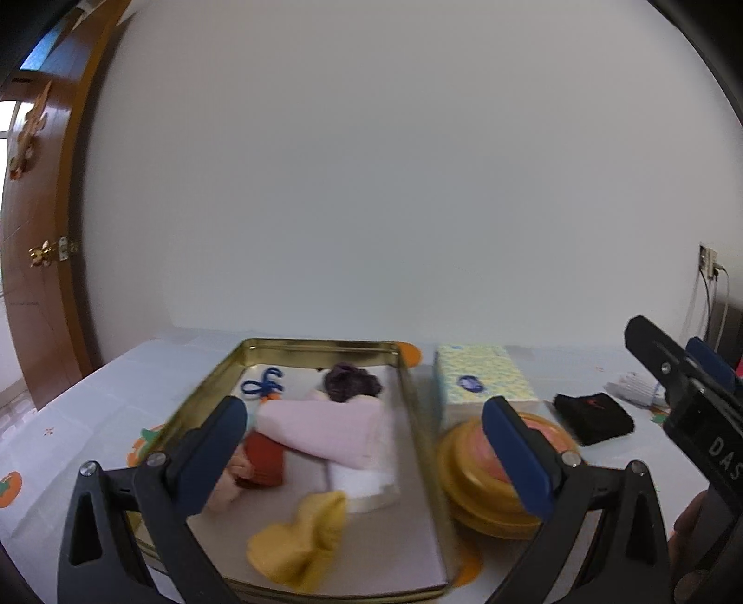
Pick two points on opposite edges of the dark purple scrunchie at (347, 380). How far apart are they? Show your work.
True size ≈ 5.1 cm
Opposite edges: (323, 386), (375, 376)
Size in pixels = sqrt((375 - 323)^2 + (386 - 376)^2) = 53 px
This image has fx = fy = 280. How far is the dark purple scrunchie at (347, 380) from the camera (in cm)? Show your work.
Depth = focal length * true size / size in pixels = 280 * 5.1 / 53 = 26.9 cm
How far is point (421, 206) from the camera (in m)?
0.403
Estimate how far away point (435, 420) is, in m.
0.264
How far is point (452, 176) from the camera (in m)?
0.381
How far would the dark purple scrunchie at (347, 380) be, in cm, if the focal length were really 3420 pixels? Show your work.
Depth = focal length * true size / size in pixels = 3420 * 5.1 / 53 = 329.1 cm
